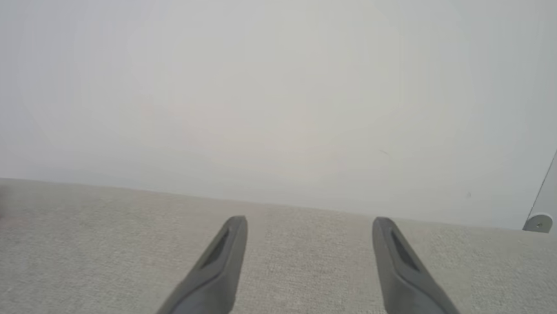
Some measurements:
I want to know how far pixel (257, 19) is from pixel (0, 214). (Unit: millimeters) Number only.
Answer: 392
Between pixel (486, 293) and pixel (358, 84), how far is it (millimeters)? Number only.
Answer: 302
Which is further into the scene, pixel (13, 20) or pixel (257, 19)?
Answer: pixel (13, 20)
